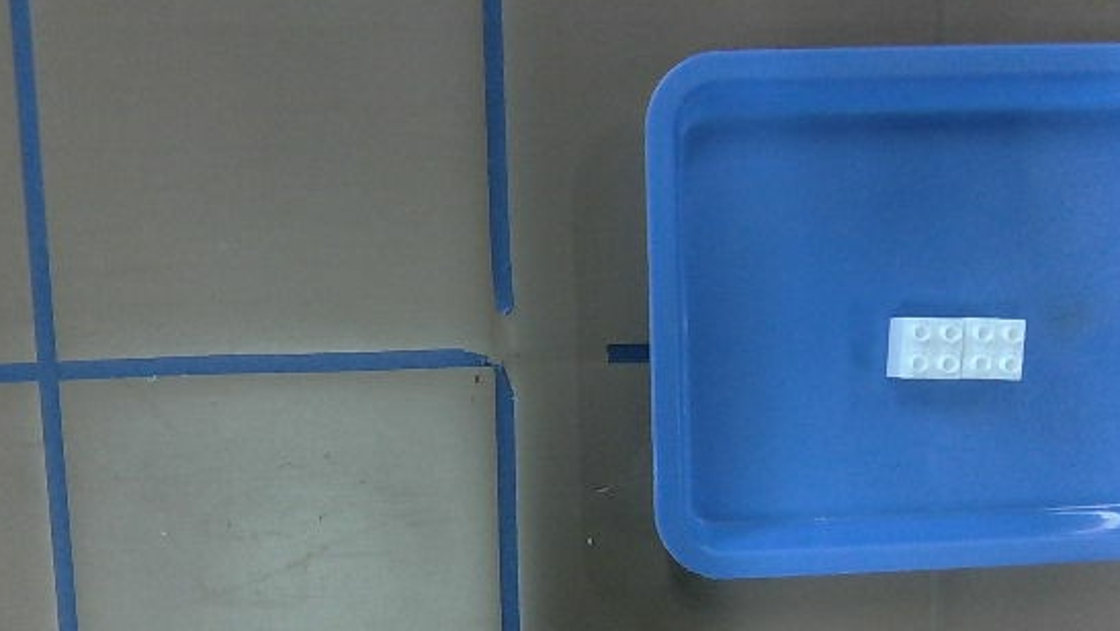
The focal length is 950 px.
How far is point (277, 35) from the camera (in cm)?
48.7
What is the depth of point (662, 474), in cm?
48.7
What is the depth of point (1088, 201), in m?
0.51
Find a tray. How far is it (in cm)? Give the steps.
Location: (838, 193)
Endpoints: (917, 48), (928, 568)
Apparent size = √((928 - 917)² + (568 - 48)²) = 520 px
Real size ≈ 26.2 cm
Distance = focal length × real size / apparent size = 950 × 26.2 / 520 = 47.9 cm
